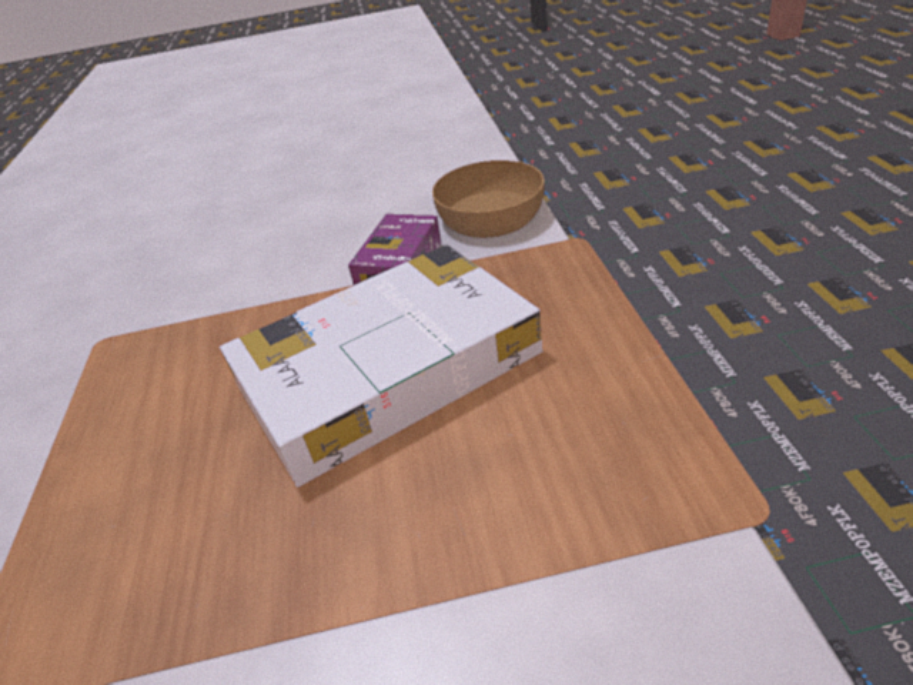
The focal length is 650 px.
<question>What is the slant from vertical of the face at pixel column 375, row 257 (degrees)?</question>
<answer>90 degrees.</answer>
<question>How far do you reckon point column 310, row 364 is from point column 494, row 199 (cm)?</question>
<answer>27.7 cm.</answer>
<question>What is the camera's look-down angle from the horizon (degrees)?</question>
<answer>39 degrees.</answer>
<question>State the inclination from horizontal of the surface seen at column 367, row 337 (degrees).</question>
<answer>0 degrees.</answer>
